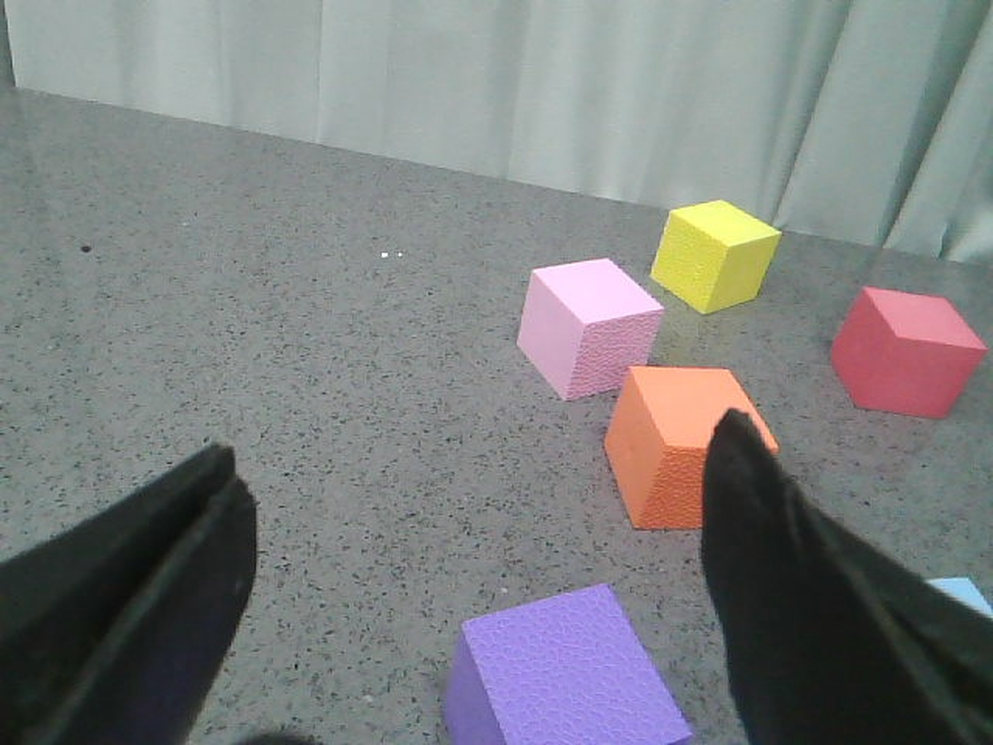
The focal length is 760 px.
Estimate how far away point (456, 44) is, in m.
0.66
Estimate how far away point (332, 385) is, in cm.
44.4
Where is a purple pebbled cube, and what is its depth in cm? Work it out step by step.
Location: (568, 677)
Edges: (452, 664), (653, 664)
Size in the image = 653 - 452 = 201 px
Actual size ≈ 7.1 cm
Depth = focal length · actual size / size in the image = 760 · 7.1 / 201 = 26.8 cm
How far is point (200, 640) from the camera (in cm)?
8.9
